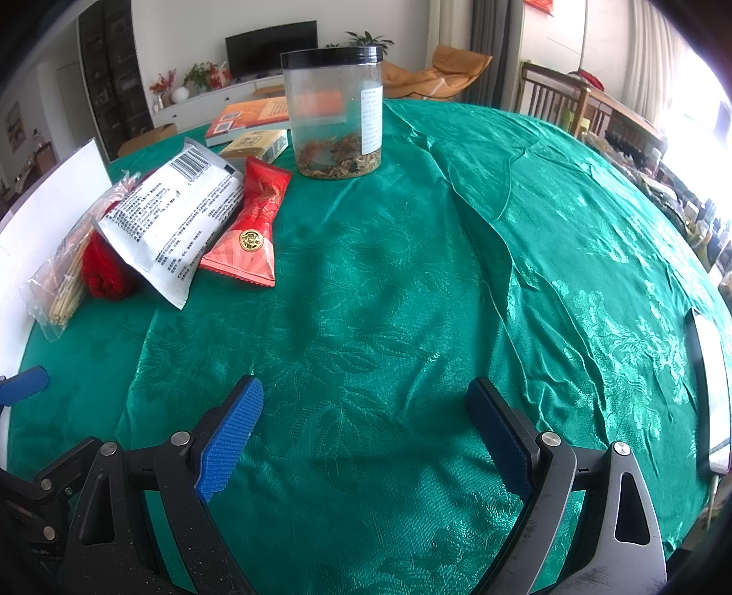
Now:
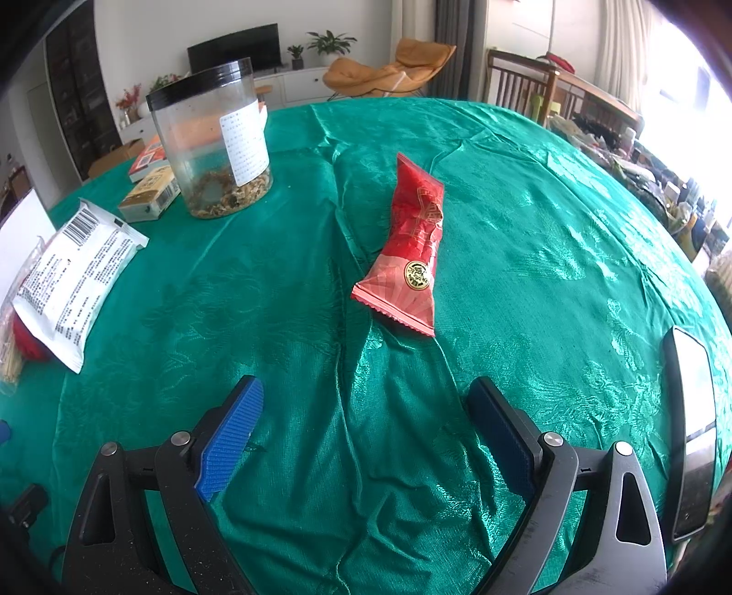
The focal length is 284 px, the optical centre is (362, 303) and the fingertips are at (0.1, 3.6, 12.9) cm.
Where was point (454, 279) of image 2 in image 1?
[548, 249]
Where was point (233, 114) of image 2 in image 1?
[371, 90]
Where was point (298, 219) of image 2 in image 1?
[421, 189]
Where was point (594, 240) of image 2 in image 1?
[632, 238]
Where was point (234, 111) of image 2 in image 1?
[372, 88]
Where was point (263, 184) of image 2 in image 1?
[377, 158]
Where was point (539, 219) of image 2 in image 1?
[593, 217]
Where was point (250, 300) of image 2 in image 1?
[400, 244]
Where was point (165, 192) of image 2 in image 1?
[268, 152]
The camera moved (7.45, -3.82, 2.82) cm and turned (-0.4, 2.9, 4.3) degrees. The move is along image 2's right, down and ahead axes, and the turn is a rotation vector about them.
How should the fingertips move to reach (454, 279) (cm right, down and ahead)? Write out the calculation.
In image 1: (548, 249)
Lens distortion: too large to triangulate
Estimated depth ≈ 15.4 cm
Right of the camera ≈ 5.2 cm
Down from the camera ≈ -1.4 cm
From the fingertips = (right, down, depth) - fingertips = (5.2, -1.4, 15.4) - (0.1, 3.6, 12.9) = (5.1, -5.0, 2.5) cm
Between the fingers? no
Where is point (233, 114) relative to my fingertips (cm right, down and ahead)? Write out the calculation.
In image 1: (371, 90)
Lens distortion: too large to triangulate
Estimated depth ≈ 14.9 cm
Right of the camera ≈ -8.9 cm
Down from the camera ≈ -13.1 cm
From the fingertips = (right, down, depth) - fingertips = (-8.9, -13.1, 14.9) - (0.1, 3.6, 12.9) = (-9.0, -16.7, 2.0) cm
Between the fingers? no
